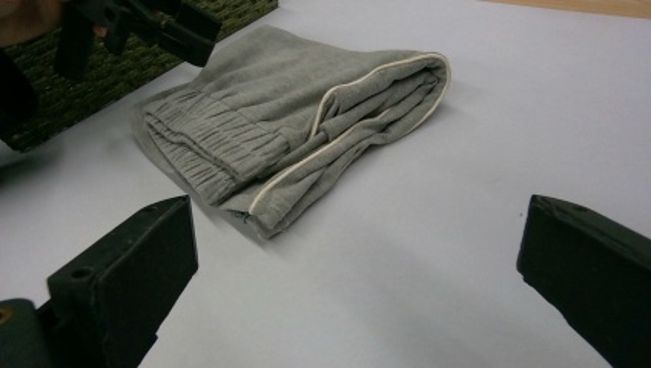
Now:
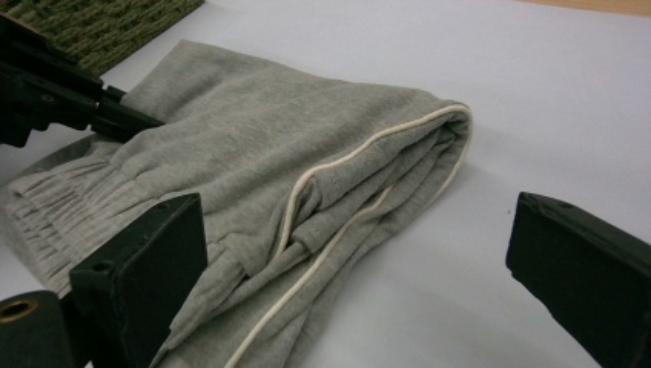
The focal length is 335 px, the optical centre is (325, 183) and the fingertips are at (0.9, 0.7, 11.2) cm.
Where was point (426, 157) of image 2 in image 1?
[415, 91]
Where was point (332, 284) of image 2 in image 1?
[341, 158]
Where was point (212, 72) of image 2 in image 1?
[279, 47]
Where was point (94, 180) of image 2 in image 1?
[192, 102]
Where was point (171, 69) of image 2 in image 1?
[251, 42]
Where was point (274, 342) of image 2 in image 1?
[298, 182]
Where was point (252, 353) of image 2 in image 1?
[285, 184]
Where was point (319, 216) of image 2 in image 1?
[337, 117]
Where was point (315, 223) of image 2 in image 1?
[334, 119]
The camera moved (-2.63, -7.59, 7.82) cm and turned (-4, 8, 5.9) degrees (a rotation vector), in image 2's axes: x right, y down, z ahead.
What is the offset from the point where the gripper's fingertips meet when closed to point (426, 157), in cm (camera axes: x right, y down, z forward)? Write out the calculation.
In image 1: (415, 91)
Lens distortion: small
With the camera's turn undone = (415, 91) rotated by (4, -8, -5.9) degrees = (357, 62)
Disparity in y = 62 - 157 = -95 px
Pixels from centre = 62 - 183 = -121 px
Depth = (focal length * move down - pixels from centre * move ahead) / disparity = (335 * (-7.59) - (-121) * 7.82) / (-95) = (-2542.65 - (-946.22)) / (-95) = -1596.43 / (-95) = 16.8 cm
Right of the camera = (x - centre x) * depth / focal length = (426 - 325) * 16.8 / 335 = 5.1 cm
Down from the camera = (y - centre y) * depth / focal length = (157 - 183) * 16.8 / 335 = -1.3 cm
Offset = (right, down, depth) - fingertips = (5.1, -1.3, 16.8) - (0.9, 0.7, 11.2) = (4.2, -2.0, 5.6) cm
Would closing now pinch that exact spot? no
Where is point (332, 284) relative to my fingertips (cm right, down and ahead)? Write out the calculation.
In image 1: (341, 158)
Lens distortion: small
With the camera's turn undone = (341, 158) rotated by (4, -8, -5.9) degrees = (290, 135)
Disparity in y = 135 - 284 = -149 px
Pixels from centre = 135 - 183 = -48 px
Depth = (focal length * move down - pixels from centre * move ahead) / disparity = (335 * (-7.59) - (-48) * 7.82) / (-149) = (-2542.65 - (-375.36)) / (-149) = -2167.29 / (-149) = 14.5 cm
Right of the camera = (x - centre x) * depth / focal length = (332 - 325) * 14.5 / 335 = 0.3 cm
Down from the camera = (y - centre y) * depth / focal length = (284 - 183) * 14.5 / 335 = 4.4 cm
Offset = (right, down, depth) - fingertips = (0.3, 4.4, 14.5) - (0.9, 0.7, 11.2) = (-0.6, 3.7, 3.3) cm
Would closing now pinch that exact spot? no
